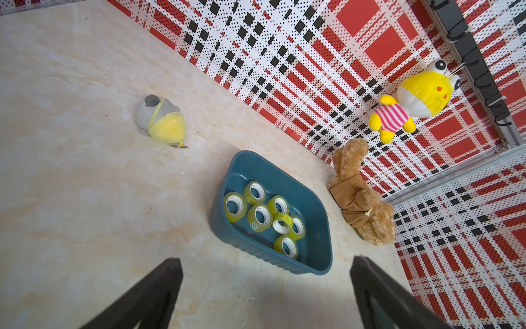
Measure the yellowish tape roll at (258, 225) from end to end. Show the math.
Physical span ≈ 5.0 cm
Endpoints: (248, 222), (270, 212)
Span in pixels = √((270 − 248)² + (222 − 212)²) = 24 px
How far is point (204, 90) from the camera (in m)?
0.486
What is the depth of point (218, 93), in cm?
52.0
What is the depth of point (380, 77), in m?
0.536
